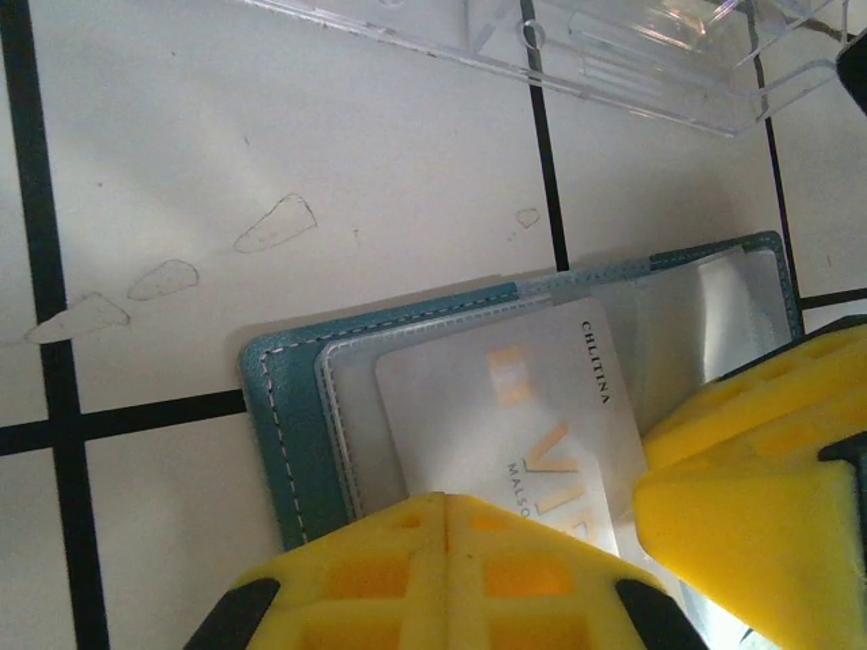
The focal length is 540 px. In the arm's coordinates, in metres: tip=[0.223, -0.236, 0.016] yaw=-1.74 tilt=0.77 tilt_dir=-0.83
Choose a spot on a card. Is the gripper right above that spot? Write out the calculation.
Card: pixel (501, 420)
Spot straight below the gripper: (413, 512)
Error right in the picture ≈ 0.014 m
Error up in the picture ≈ 0.018 m
Picture right, in the arm's axes = (cos(yaw), sin(yaw)) = (cos(-1.74), sin(-1.74)) = (-0.168, -0.986)
Picture up, in the arm's axes = (-sin(yaw), cos(yaw)) = (0.986, -0.168)
Move = error right × picture right + error up × picture up = 0.014 × (-0.168, -0.986) + 0.018 × (0.986, -0.168) = (0.015, -0.017) m
New position = tip + move = (0.223, -0.236) + (0.015, -0.017) = (0.238, -0.253) m
Distance to move = √(0.015² + (-0.017)²) = 0.023 m
Lined up (within 0.02 m)? 0.023 ≥ 0.02, so no
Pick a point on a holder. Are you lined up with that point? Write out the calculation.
Holder: pixel (291, 406)
Spot straight below the gripper: (413, 512)
Error right in the picture ≈ -0.025 m
Error up in the picture ≈ 0.020 m
Picture right, in the arm's axes = (cos(yaw), sin(yaw)) = (cos(-1.74), sin(-1.74)) = (-0.168, -0.986)
Picture up, in the arm's axes = (-sin(yaw), cos(yaw)) = (0.986, -0.168)
Move = error right × picture right + error up × picture up = -0.025 × (-0.168, -0.986) + 0.020 × (0.986, -0.168) = (0.024, 0.021) m
New position = tip + move = (0.223, -0.236) + (0.024, 0.021) = (0.247, -0.215) m
Distance to move = √(0.024² + 0.021²) = 0.032 m
Lined up (within 0.02 m)? 0.032 ≥ 0.02, so no
